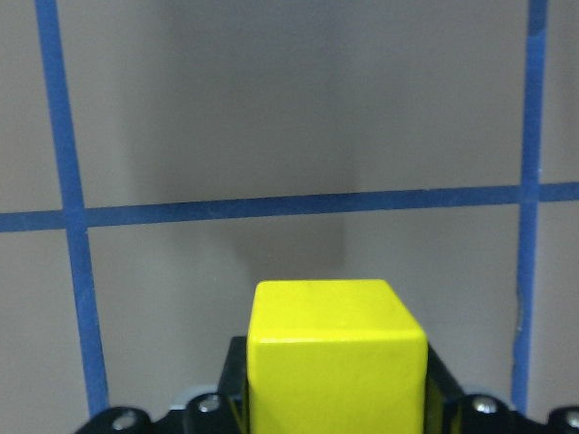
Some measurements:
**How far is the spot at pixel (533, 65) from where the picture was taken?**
23.3 cm

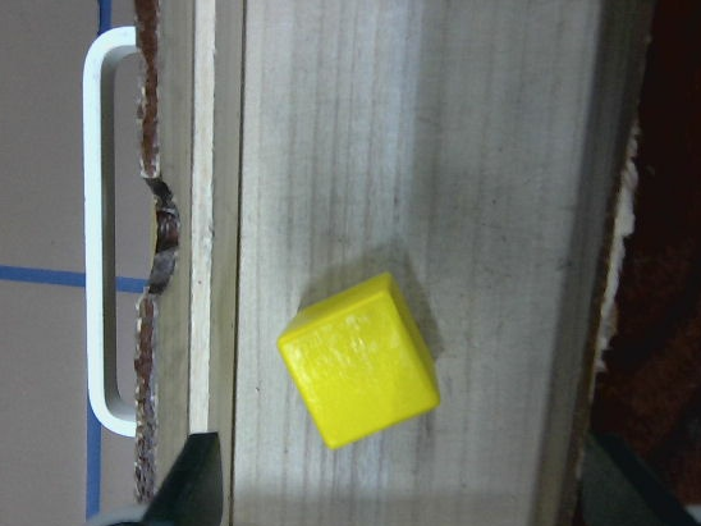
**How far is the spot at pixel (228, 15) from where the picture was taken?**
23.7 cm

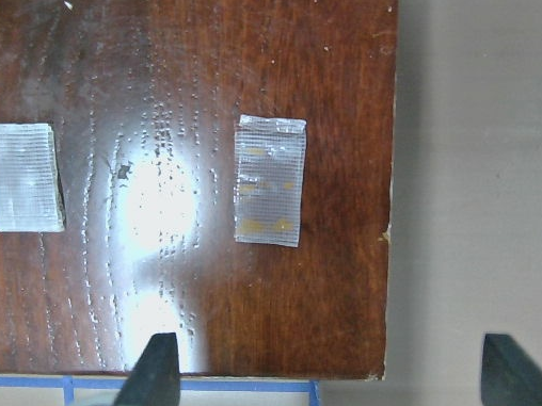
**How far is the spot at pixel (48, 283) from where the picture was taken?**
24.6 cm

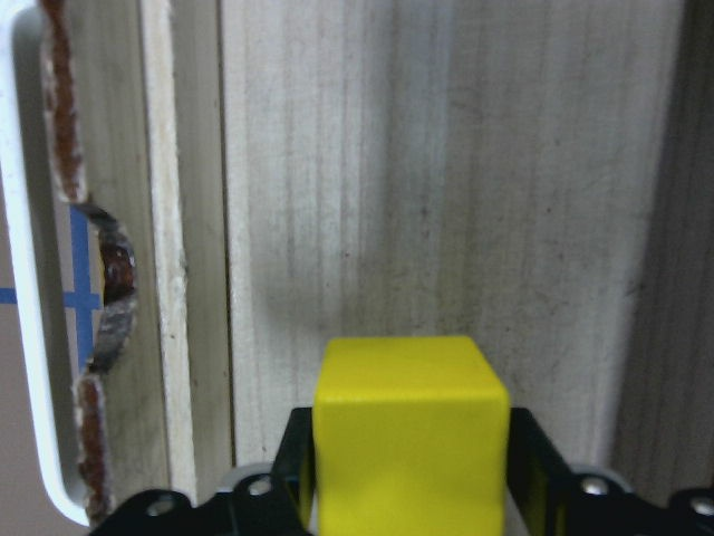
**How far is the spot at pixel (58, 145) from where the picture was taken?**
11.5 cm

